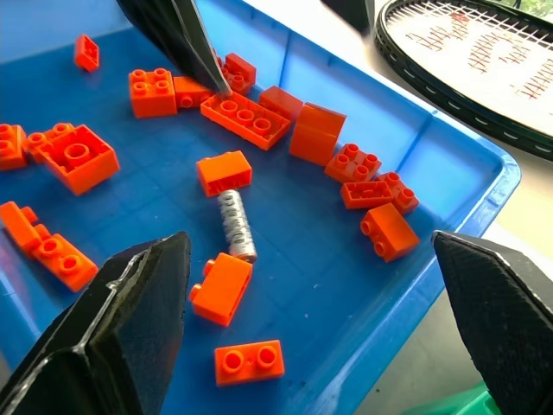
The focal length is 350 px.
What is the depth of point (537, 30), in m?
0.446
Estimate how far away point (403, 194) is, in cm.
21.7
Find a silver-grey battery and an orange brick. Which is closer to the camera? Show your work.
Silver-grey battery: pixel (235, 220), depth ≈ 19.4 cm
Orange brick: pixel (216, 298), depth ≈ 16.2 cm
Depths: 16.2 < 19.4
Closer: orange brick
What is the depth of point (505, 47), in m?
0.404
